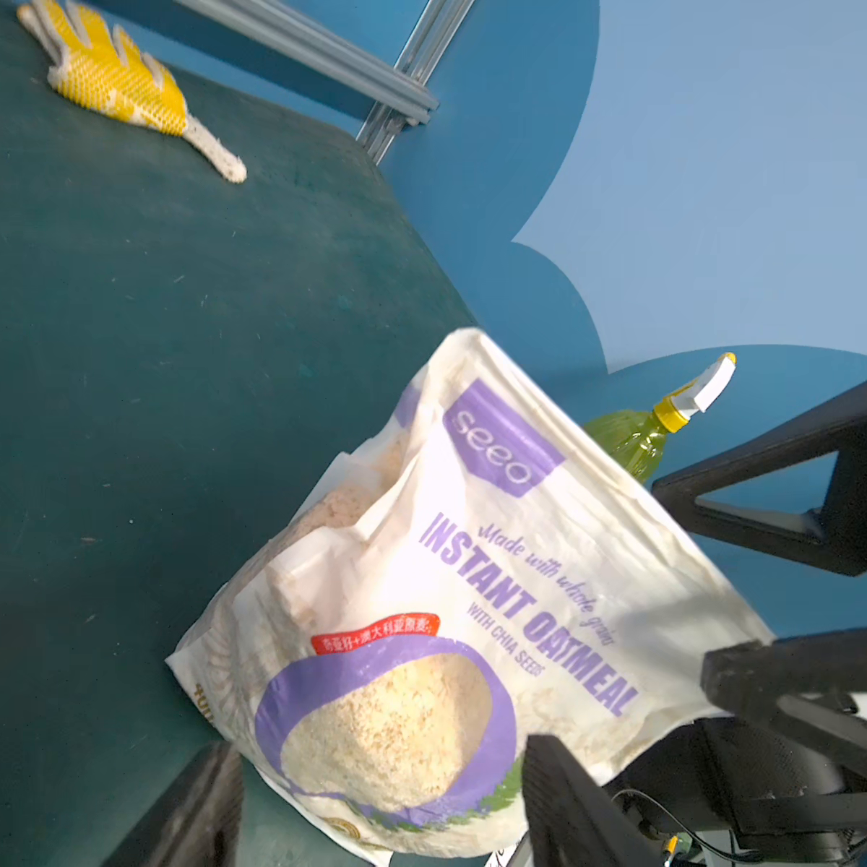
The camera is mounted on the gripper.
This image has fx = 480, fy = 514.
the bag located at 477,597 L/R of the fingertips:
right
the bag located at 477,597 distance along gripper axis (centimeters):
5
